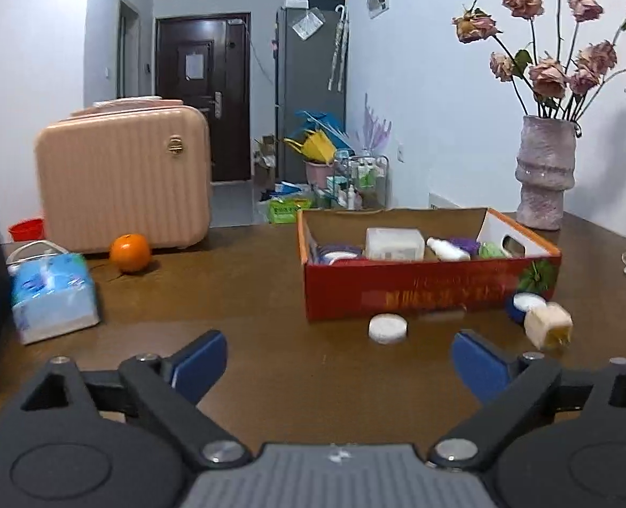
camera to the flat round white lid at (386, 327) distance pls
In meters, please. 0.42 metres
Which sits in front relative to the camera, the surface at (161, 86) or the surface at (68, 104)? The surface at (68, 104)
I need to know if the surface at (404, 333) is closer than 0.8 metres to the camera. Yes
